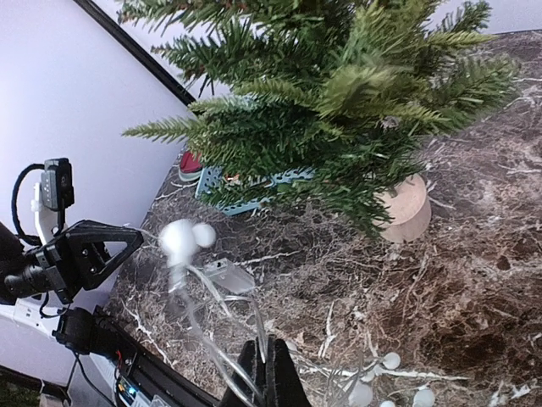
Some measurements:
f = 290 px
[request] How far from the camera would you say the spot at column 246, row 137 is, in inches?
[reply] 7.1in.
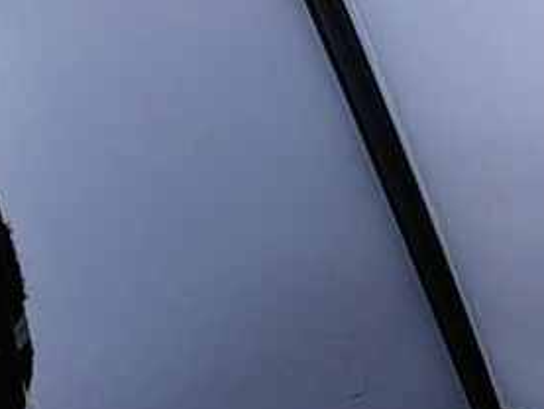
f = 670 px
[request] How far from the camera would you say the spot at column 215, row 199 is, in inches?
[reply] 27.9in.
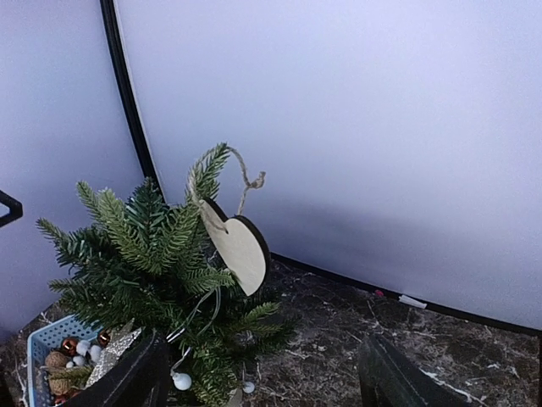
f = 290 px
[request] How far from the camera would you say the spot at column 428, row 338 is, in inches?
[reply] 17.9in.
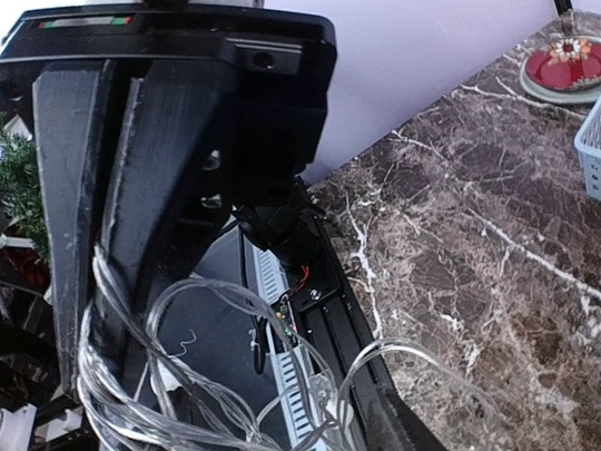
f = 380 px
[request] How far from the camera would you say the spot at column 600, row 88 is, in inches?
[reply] 15.7in.
